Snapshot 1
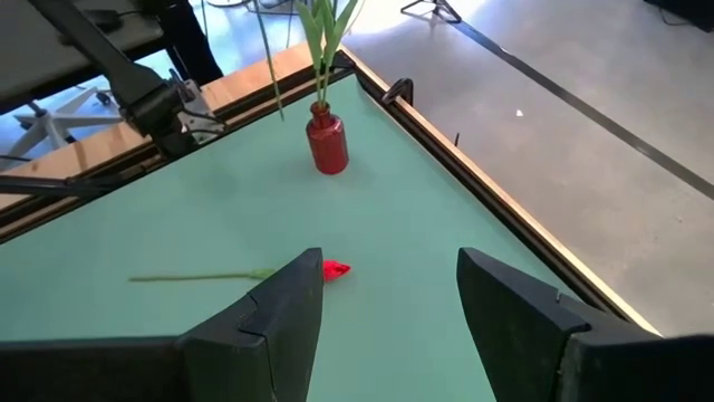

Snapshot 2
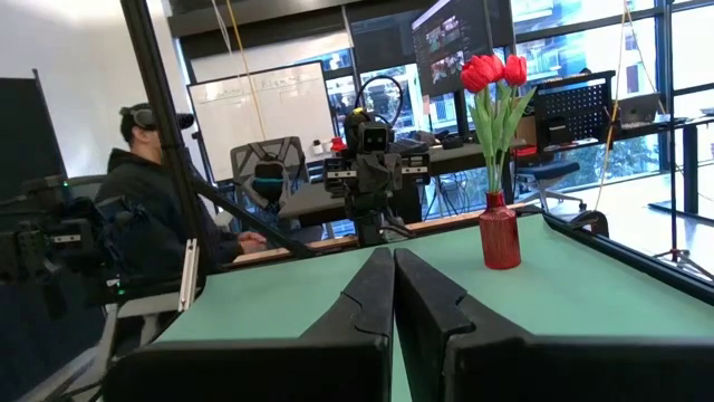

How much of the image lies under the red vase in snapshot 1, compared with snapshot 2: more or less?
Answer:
more
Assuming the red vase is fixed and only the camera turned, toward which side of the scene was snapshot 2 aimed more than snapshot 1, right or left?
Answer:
left
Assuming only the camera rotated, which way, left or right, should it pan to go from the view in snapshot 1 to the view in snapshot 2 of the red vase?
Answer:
left
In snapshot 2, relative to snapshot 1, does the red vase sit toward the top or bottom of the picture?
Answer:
bottom
